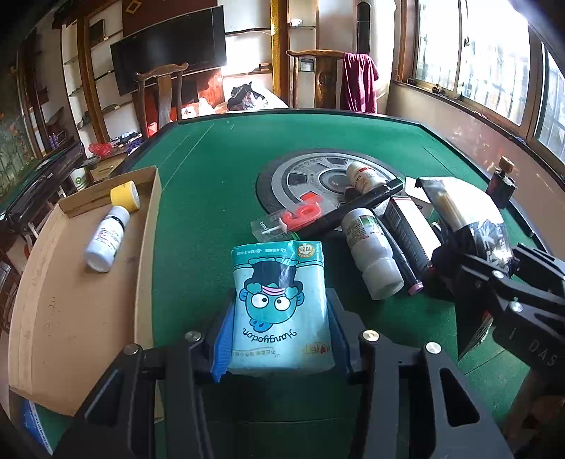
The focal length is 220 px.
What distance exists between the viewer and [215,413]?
103 millimetres

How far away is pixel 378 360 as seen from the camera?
0.203 feet

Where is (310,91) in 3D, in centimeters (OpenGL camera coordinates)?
(27.5, 138.5, -170.9)

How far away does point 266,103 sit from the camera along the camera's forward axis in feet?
5.091

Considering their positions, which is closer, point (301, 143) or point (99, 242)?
point (99, 242)

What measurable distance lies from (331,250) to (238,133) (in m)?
0.365

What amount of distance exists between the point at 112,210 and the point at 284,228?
0.202m

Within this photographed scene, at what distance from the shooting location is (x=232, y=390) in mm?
117

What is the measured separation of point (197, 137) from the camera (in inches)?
17.31

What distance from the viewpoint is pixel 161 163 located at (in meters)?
0.358

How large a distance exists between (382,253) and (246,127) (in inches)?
17.15

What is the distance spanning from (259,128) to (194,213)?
0.309 meters

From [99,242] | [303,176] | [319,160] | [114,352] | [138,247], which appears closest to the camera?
[114,352]

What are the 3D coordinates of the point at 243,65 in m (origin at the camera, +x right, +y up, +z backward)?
(-0.372, 1.662, -1.579)

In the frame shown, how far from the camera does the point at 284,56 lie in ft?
4.887

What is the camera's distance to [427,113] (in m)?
1.191

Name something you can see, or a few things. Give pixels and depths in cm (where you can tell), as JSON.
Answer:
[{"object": "white bottle", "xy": [371, 254], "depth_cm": 15.7}, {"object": "cardboard box", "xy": [71, 311]}, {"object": "green table", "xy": [212, 170], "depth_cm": 31.6}, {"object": "light-blue tissue pack", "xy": [279, 307], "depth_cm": 10.3}, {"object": "clear case", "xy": [293, 219]}, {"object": "yellow tape roll", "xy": [125, 196], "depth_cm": 21.7}]

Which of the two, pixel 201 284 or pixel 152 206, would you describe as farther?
pixel 152 206
